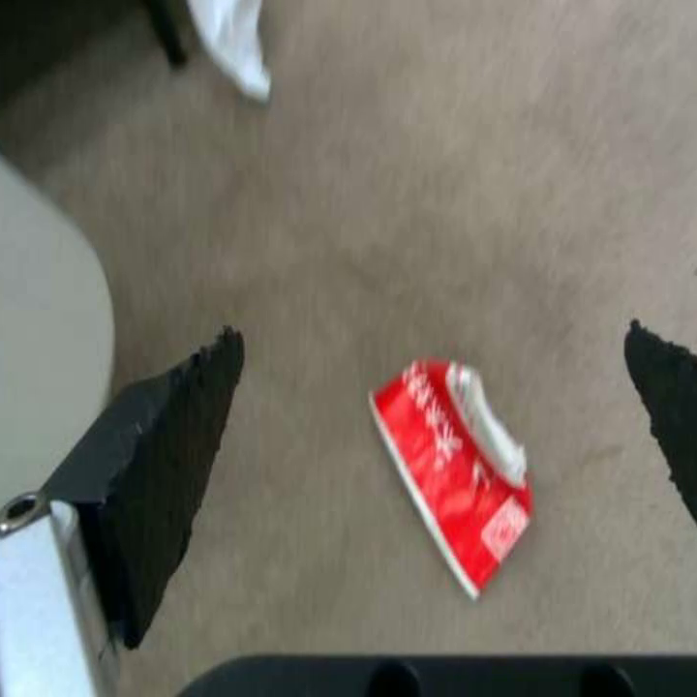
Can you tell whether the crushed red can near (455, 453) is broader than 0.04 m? Yes.
